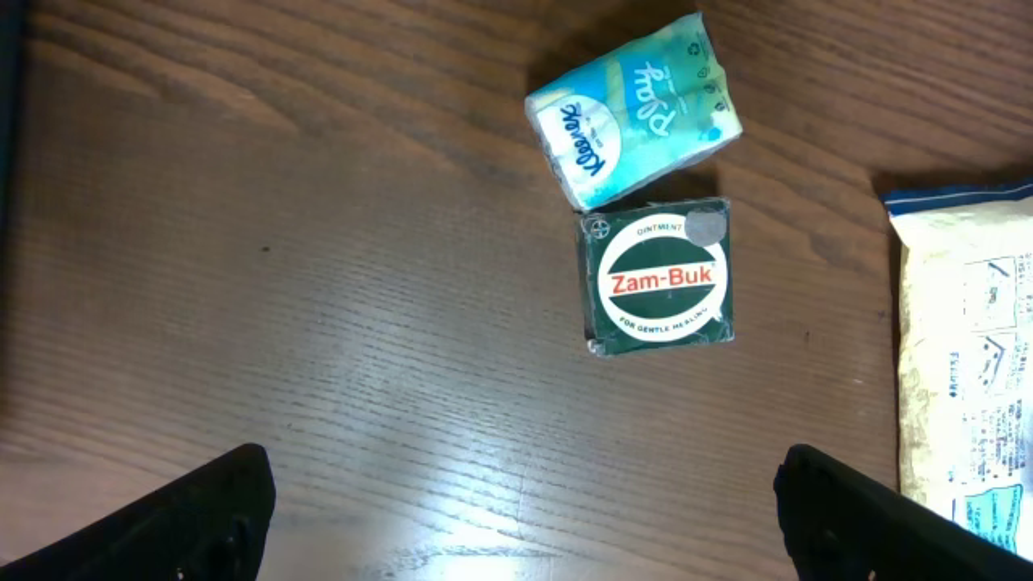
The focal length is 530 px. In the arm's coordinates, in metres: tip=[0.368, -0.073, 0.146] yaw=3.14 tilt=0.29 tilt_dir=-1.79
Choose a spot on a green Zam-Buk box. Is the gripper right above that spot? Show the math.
Green Zam-Buk box: at (654, 249)
Going straight down, the gripper lands at: (497, 306)
Gap right in the image ≈ 0.066 m
Gap up in the image ≈ 0.030 m
Image right, in the arm's axes = (cos(yaw), sin(yaw)) = (cos(3.14), sin(3.14)) = (-1.000, 0.002)
Image up, in the arm's axes = (-sin(yaw), cos(yaw)) = (-0.002, -1.000)
Move = gap right · image right + gap up · image up = 0.066 · (-1.000, 0.002) + 0.030 · (-0.002, -1.000) = (-0.066, -0.030) m
New position = tip + move = (0.368, -0.073) + (-0.066, -0.030) = (0.302, -0.103) m
Distance to move = √((-0.066)² + (-0.030)²) = 0.072 m
Lined up (within 0.02 m)? 0.072 ≥ 0.02, so no
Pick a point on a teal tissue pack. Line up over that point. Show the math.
Teal tissue pack: at (633, 118)
Going straight down, the gripper lands at: (497, 306)
Gap right in the image ≈ 0.052 m
Gap up in the image ≈ 0.081 m
Image right, in the arm's axes = (cos(yaw), sin(yaw)) = (cos(3.14), sin(3.14)) = (-1.000, 0.002)
Image up, in the arm's axes = (-sin(yaw), cos(yaw)) = (-0.002, -1.000)
Move = gap right · image right + gap up · image up = 0.052 · (-1.000, 0.002) + 0.081 · (-0.002, -1.000) = (-0.052, -0.081) m
New position = tip + move = (0.368, -0.073) + (-0.052, -0.081) = (0.316, -0.154) m
Distance to move = √((-0.052)² + (-0.081)²) = 0.096 m
Lined up to begin with (within 0.02 m)? 0.096 ≥ 0.02, so no
